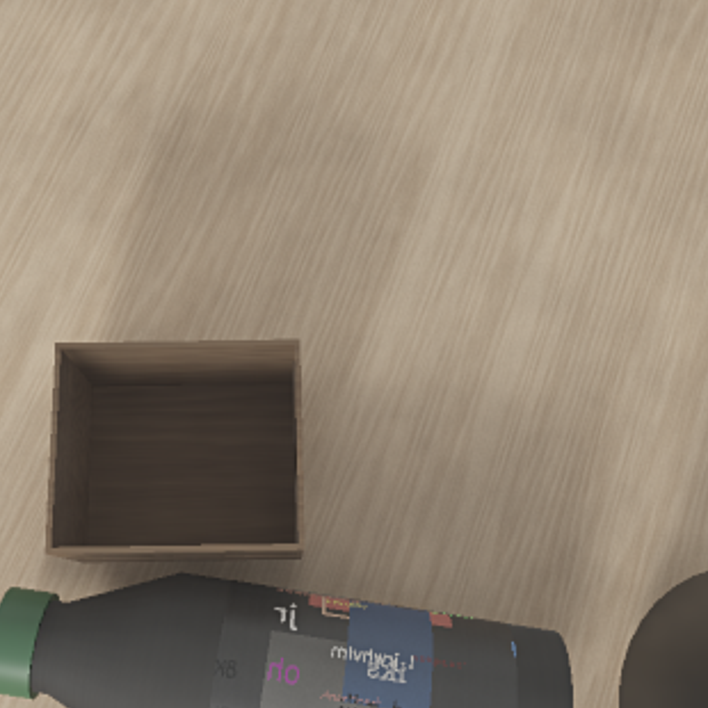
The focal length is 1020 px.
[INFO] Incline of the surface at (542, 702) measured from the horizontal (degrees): 17
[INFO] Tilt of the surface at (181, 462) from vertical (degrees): 90
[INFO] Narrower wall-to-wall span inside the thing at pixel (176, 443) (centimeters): 5.6
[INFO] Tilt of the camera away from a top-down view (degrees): 14
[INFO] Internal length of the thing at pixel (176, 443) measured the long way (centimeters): 6.8
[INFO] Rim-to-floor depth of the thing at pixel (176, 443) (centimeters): 5.4
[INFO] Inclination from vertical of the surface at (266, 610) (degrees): 42
